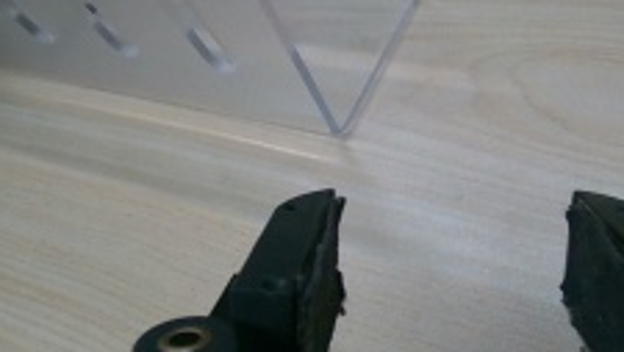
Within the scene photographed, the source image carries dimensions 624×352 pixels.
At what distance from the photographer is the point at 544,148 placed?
6.38 inches

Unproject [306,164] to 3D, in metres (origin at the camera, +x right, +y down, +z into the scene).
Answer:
(-0.001, -0.003, 0.189)

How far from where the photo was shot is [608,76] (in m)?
0.17

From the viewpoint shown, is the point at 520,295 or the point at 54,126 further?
the point at 54,126

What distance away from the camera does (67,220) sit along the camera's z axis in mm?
212

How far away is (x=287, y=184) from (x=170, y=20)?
0.06 meters

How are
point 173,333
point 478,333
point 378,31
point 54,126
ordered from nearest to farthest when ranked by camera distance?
1. point 173,333
2. point 478,333
3. point 378,31
4. point 54,126

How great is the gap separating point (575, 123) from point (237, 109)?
0.344ft

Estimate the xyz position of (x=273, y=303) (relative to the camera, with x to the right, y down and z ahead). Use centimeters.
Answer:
(-0.4, 1.5, 7.2)

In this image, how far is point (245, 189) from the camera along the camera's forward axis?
0.19 meters

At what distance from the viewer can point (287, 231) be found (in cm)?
8.7

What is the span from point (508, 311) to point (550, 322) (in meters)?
0.01

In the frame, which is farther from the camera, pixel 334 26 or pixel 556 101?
pixel 334 26

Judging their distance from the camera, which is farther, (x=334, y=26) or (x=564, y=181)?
(x=334, y=26)

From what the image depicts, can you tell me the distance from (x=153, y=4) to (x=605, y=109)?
125mm

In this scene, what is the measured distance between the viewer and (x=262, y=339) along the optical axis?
0.07 metres

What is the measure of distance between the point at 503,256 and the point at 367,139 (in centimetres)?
5.8

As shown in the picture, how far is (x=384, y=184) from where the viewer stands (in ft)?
0.57

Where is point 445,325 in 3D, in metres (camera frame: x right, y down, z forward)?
(0.033, 0.037, 0.145)

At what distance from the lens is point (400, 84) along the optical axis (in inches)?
7.62

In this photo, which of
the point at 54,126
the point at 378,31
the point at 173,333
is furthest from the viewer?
the point at 54,126

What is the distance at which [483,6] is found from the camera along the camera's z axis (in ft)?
0.66

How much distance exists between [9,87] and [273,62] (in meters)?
0.15
